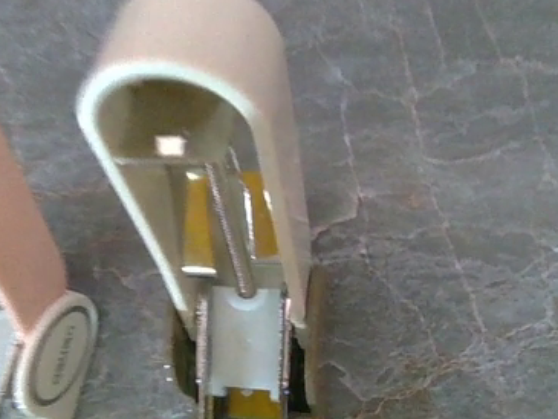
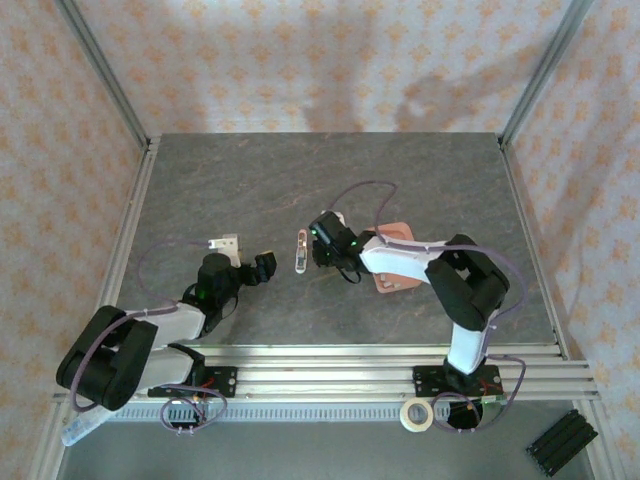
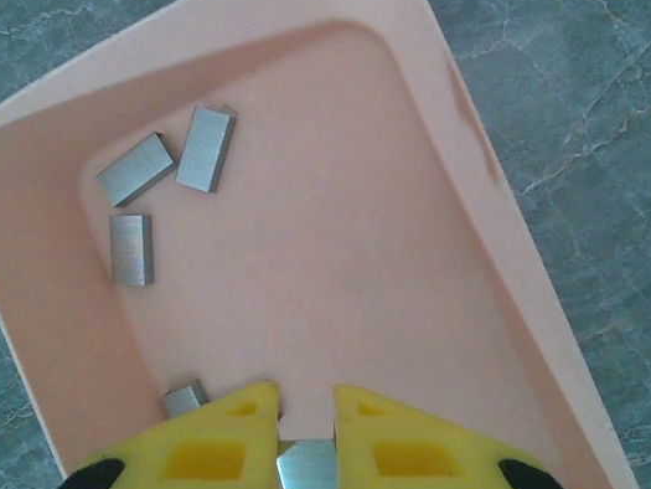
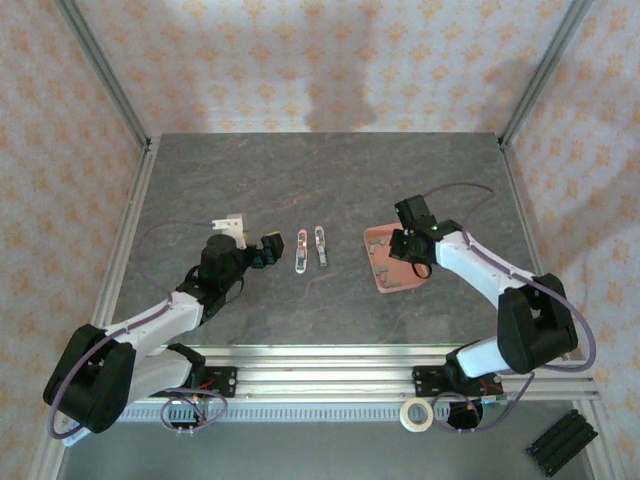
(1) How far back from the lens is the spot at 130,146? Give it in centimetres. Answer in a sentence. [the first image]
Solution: Along the camera's viewing axis, the spot at 130,146 is 6.9 centimeters out.
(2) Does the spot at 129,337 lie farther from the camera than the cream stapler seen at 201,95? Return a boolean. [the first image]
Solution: True
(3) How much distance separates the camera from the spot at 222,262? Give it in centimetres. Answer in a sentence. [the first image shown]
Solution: The range from the camera to the spot at 222,262 is 9.8 centimeters.
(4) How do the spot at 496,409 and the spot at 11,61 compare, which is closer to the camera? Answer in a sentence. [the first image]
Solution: Of the spot at 496,409 and the spot at 11,61, the shallower in depth is the spot at 496,409.
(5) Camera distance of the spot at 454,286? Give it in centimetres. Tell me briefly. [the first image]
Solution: The spot at 454,286 is at a depth of 12.1 centimeters.
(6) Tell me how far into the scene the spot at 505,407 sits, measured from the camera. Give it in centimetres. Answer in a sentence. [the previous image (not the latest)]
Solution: Looking through the camera, the spot at 505,407 is about 15.4 centimeters away.
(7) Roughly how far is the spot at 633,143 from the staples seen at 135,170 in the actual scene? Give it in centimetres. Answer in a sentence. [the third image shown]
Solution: The staples seen at 135,170 lie at a distance from the spot at 633,143 of about 15.4 centimeters.
